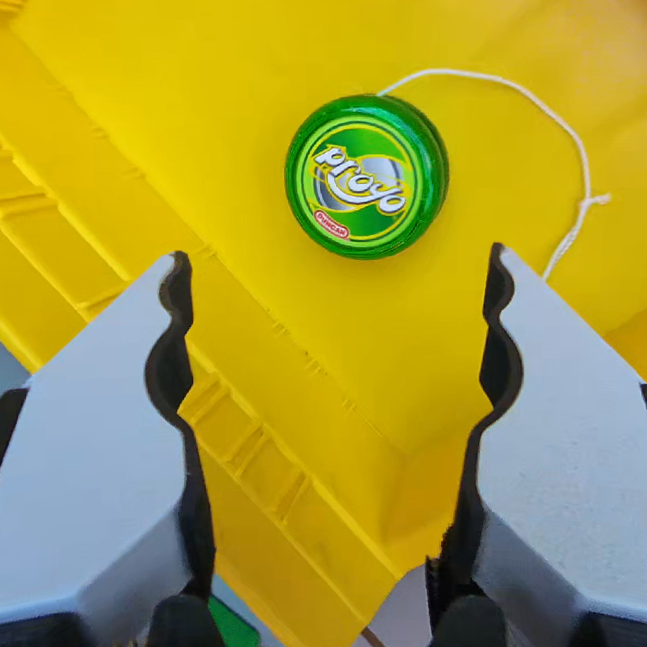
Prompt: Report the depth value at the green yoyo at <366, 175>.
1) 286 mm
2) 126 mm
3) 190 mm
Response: 3) 190 mm

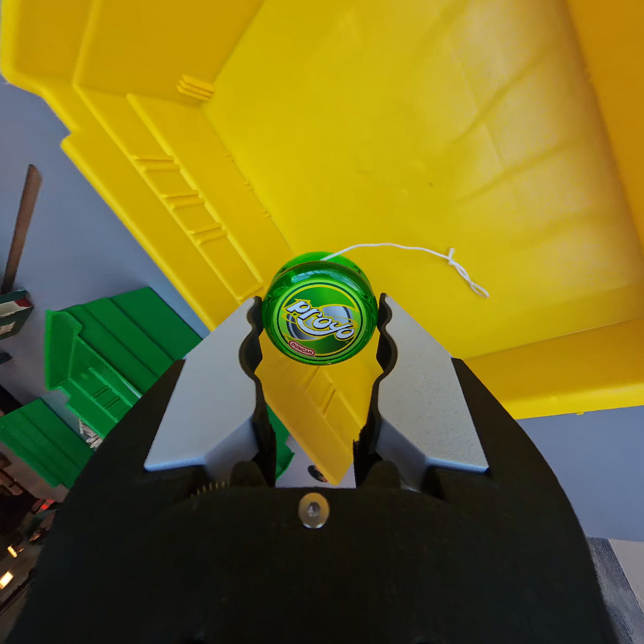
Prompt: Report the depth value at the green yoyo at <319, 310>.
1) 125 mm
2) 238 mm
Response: 1) 125 mm

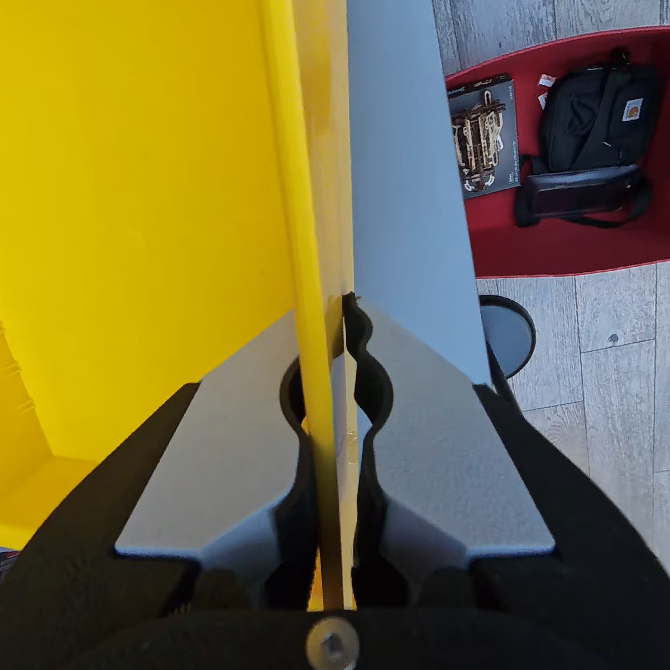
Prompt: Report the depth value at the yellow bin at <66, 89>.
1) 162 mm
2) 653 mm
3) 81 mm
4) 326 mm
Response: 1) 162 mm

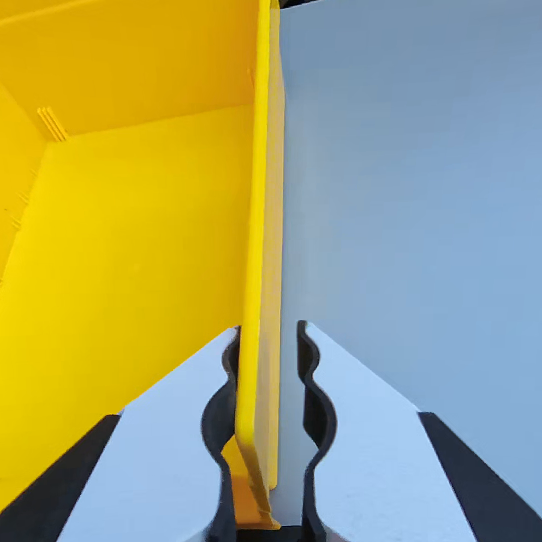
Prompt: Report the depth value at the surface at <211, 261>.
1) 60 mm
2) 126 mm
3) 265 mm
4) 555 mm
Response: 3) 265 mm

